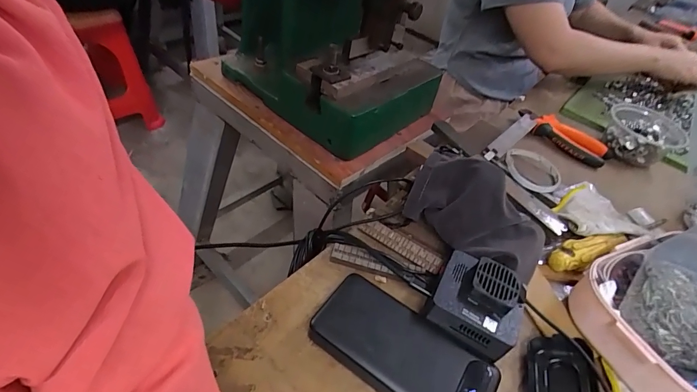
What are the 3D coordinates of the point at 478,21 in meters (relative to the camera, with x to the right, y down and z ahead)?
(0.263, -0.354, 0.758)

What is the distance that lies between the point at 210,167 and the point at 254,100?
28.9 centimetres

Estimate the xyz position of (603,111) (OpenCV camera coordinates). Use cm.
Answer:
(46.7, -15.5, 68.3)

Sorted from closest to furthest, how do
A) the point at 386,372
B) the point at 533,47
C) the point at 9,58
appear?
the point at 9,58 < the point at 386,372 < the point at 533,47

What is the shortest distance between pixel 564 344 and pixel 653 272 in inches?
4.16

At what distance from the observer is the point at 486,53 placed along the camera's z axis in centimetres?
84.4

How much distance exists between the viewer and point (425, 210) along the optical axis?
0.40 meters

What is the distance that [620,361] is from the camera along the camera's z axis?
335 millimetres

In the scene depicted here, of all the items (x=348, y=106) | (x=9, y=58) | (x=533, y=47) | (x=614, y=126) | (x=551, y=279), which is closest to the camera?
(x=9, y=58)

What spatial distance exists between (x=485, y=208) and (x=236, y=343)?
0.26 meters

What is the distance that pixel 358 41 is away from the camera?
1.718ft

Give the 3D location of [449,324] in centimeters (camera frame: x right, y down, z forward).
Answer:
(9.0, 11.4, 33.2)

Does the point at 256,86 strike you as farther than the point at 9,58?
Yes

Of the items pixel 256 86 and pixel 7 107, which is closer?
pixel 7 107

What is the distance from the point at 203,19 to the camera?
1702 millimetres

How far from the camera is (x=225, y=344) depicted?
0.32m

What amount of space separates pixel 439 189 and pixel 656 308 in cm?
21.3

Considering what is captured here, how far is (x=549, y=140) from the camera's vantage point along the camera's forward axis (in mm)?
602

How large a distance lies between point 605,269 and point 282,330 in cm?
33.6

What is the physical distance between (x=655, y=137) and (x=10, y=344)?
30.26 inches

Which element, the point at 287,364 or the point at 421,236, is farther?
the point at 421,236

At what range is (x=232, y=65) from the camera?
67.0 cm

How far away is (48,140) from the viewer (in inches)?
4.75
